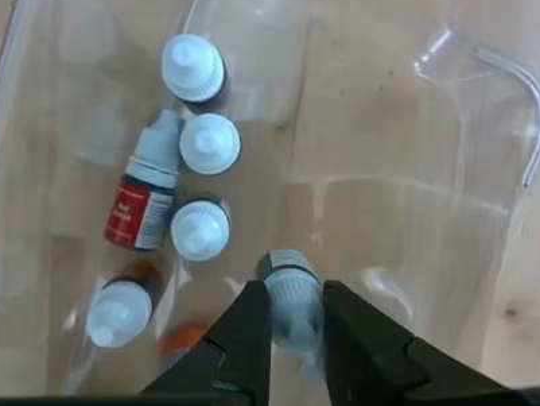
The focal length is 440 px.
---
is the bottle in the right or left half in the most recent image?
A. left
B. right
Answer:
A
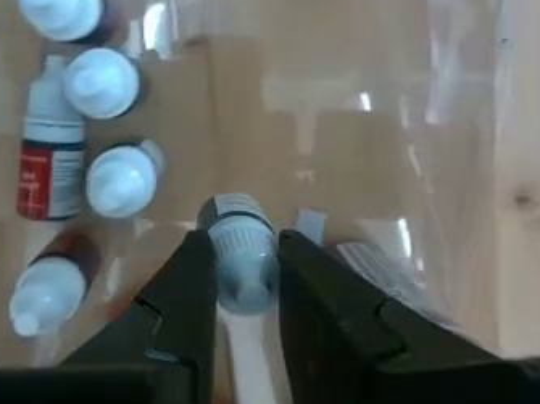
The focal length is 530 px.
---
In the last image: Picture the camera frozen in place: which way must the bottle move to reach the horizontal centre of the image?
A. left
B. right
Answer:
B
